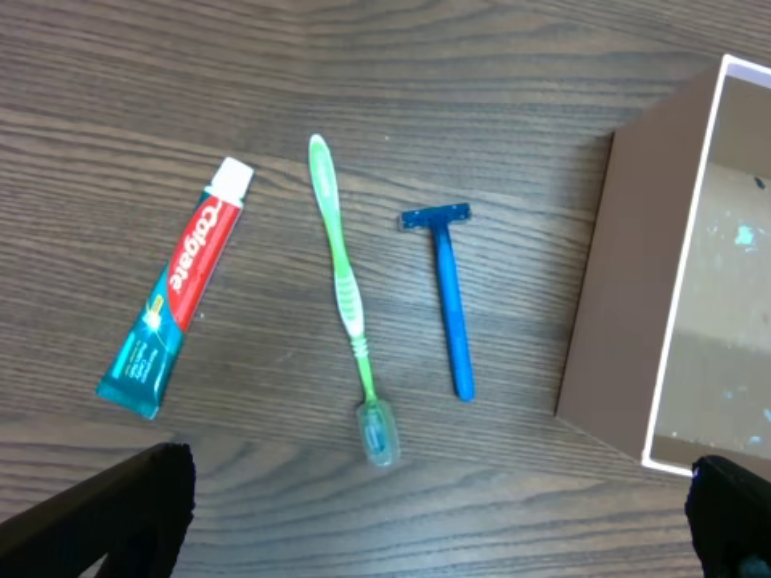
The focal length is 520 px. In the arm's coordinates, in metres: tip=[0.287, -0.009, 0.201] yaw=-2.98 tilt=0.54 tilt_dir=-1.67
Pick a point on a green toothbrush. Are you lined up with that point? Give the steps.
Green toothbrush: pixel (378, 427)
Spot straight below the gripper: (379, 369)
Offset right in the picture ≈ -0.001 m
Offset up in the picture ≈ -0.029 m
Picture right, in the arm's axes = (cos(yaw), sin(yaw)) = (cos(-2.98), sin(-2.98)) = (-0.987, -0.161)
Picture up, in the arm's axes = (-sin(yaw), cos(yaw)) = (0.161, -0.987)
Move = offset right * picture right + offset up * picture up = -0.001 * (-0.987, -0.161) + (-0.029) * (0.161, -0.987) = (-0.004, 0.029) m
New position = tip + move = (0.287, -0.009) + (-0.004, 0.029) = (0.283, 0.020) m
Length of the move = sqrt((-0.004)^2 + 0.029^2) = 0.029 m
Lined up (within 0.02 m)? 0.029 >= 0.02, so no
